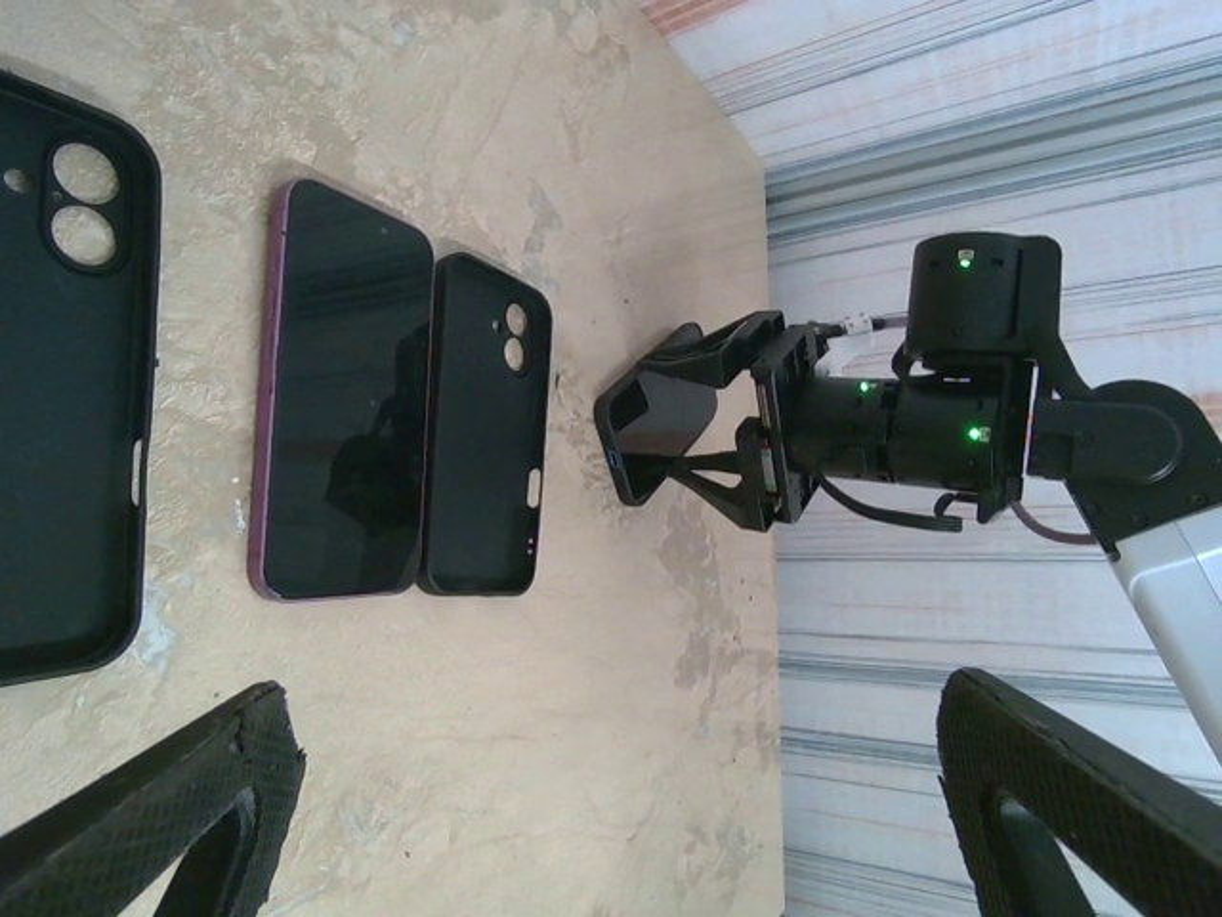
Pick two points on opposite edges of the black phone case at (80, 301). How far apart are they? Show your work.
True size ≈ 15.2 cm
Opposite edges: (80, 102), (80, 669)
Size in the image = 669 - 102 = 567 px
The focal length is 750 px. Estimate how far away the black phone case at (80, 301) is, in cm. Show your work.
Distance = focal length * true size / size in the image = 750 * 15.2 / 567 = 20.1 cm
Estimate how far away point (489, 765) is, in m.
0.335
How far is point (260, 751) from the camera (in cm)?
9.0
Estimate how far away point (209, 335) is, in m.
0.234
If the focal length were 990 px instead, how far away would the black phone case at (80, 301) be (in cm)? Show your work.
Distance = focal length * true size / size in the image = 990 * 15.2 / 567 = 26.5 cm
